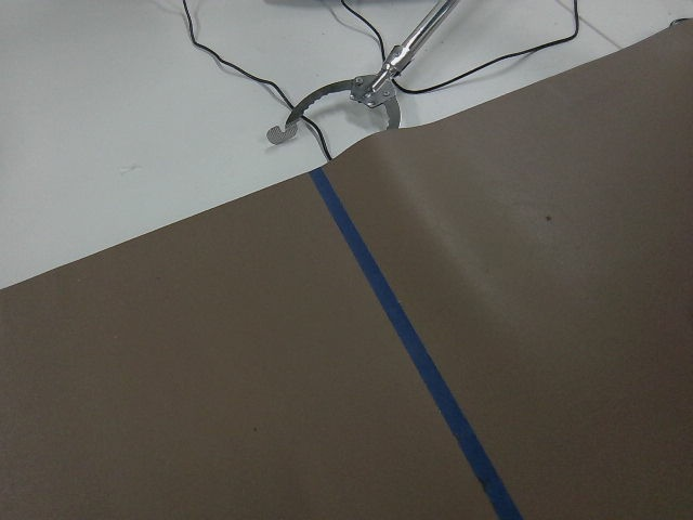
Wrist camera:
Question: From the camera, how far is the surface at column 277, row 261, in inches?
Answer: 13.2 in

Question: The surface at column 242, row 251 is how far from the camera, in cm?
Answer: 34.1 cm

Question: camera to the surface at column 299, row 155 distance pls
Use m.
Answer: 0.533 m

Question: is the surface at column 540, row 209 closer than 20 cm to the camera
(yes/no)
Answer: no

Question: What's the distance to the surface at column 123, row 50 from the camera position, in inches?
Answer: 26.4 in

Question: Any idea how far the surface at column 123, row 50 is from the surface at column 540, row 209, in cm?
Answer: 59.6 cm

